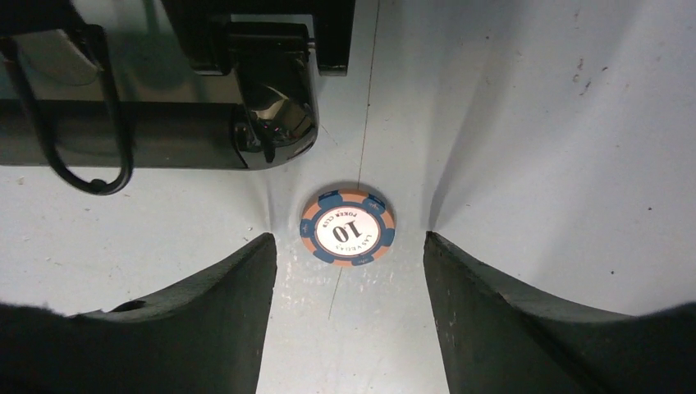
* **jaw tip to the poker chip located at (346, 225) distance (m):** 0.006
